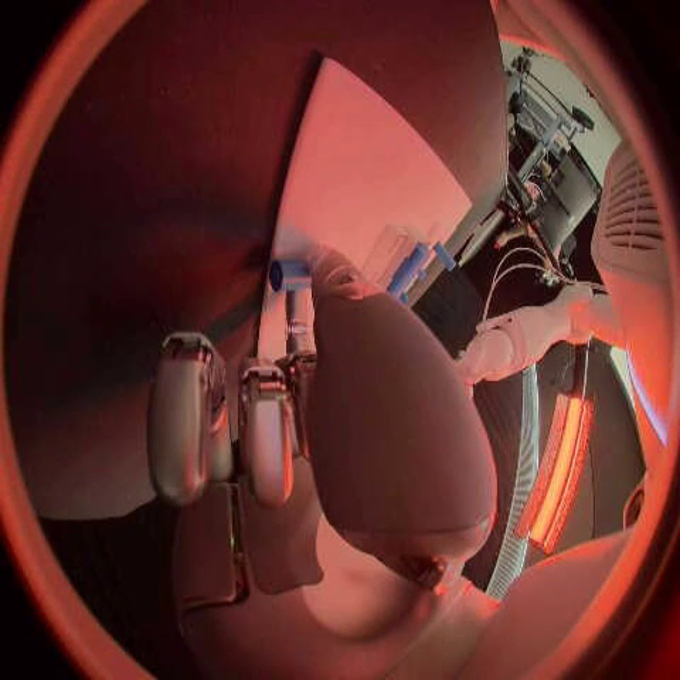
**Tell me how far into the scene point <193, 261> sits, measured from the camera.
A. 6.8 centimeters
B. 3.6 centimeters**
A. 6.8 centimeters

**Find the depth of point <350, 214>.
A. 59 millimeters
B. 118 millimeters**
B. 118 millimeters

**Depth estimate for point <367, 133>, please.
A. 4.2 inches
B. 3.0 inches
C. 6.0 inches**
B. 3.0 inches

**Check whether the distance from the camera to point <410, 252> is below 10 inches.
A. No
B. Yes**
B. Yes

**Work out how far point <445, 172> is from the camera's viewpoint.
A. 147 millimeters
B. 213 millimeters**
A. 147 millimeters

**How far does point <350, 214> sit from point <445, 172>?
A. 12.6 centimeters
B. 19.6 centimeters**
A. 12.6 centimeters

